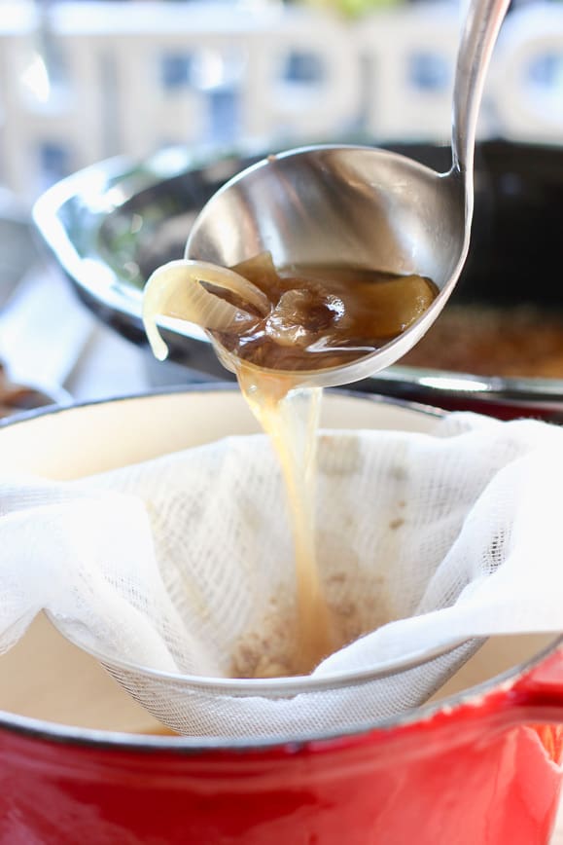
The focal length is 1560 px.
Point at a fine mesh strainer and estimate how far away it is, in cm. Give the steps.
Pixel: (286, 698)
Endpoints: (137, 701), (478, 645)
Size in pixels = √((478 − 137)² + (701 − 645)²) = 346 px
Actual size ≈ 11.3 cm
Distance from the camera = focal length × actual size ÷ size in pixels = 1560 × 11.3 ÷ 346 = 50.9 cm
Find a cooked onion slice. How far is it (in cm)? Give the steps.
Pixel: (199, 299)
Endpoints: (143, 302), (266, 297)
Size in pixels = √((266 − 143)² + (302 − 297)²) = 123 px
Actual size ≈ 4.6 cm
Distance from the camera = focal length × actual size ÷ size in pixels = 1560 × 4.6 ÷ 123 = 58.3 cm
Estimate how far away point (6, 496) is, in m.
0.558
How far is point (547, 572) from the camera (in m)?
0.491
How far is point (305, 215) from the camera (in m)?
0.640
